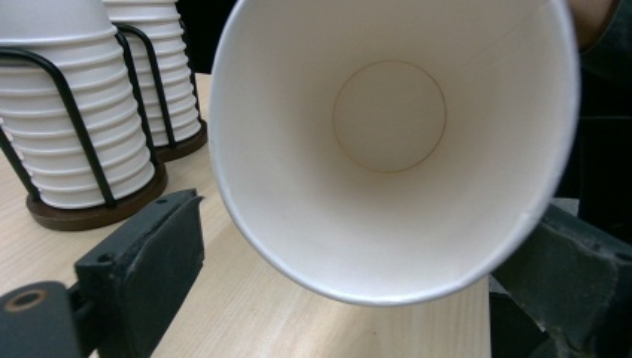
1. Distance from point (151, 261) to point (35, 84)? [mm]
Around 204 mm
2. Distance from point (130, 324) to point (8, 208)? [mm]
Around 302 mm
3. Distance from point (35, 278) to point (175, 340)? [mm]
Around 114 mm
